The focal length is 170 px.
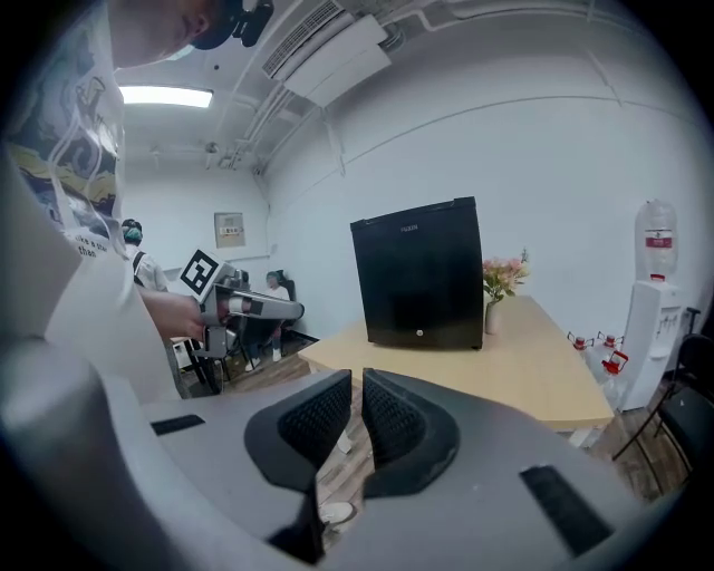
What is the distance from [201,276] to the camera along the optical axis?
0.183m

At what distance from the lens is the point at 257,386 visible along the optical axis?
4.990 feet

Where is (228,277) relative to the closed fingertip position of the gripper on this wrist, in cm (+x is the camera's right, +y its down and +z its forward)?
(-18.1, -6.7, 10.3)

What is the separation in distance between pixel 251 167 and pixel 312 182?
1.560 metres

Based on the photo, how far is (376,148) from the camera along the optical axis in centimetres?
128.6

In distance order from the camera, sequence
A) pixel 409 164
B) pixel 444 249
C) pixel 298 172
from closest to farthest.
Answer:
pixel 444 249
pixel 409 164
pixel 298 172

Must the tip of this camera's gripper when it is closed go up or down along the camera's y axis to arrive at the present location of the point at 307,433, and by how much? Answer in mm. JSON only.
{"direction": "down", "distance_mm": 17}

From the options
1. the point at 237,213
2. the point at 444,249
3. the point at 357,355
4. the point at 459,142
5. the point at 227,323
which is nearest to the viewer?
the point at 227,323

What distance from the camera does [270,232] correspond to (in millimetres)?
2629

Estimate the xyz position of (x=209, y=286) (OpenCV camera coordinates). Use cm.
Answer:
(-19.7, -0.1, 18.2)

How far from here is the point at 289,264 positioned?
2443 mm

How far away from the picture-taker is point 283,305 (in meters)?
0.230

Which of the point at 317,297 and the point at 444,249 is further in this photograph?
the point at 317,297

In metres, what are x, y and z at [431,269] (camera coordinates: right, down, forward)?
(0.224, -0.054, 0.494)

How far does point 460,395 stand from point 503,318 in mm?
851

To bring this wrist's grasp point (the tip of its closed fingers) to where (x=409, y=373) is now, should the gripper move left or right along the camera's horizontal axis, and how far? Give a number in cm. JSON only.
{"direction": "right", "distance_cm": 16.1}

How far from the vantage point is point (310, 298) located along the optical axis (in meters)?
2.292

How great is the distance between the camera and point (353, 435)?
93.4 cm

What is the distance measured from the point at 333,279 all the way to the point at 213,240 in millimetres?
1953

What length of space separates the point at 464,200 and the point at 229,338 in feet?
2.070

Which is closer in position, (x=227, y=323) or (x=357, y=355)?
(x=227, y=323)

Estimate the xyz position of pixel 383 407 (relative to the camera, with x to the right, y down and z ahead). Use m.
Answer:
(0.014, 0.066, 0.081)

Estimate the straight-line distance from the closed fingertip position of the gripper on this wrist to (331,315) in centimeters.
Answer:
202.7

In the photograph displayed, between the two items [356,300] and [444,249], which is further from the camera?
[356,300]

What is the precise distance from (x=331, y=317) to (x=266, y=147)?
2755mm

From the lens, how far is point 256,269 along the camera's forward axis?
100.91 inches

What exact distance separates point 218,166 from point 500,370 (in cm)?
369.0
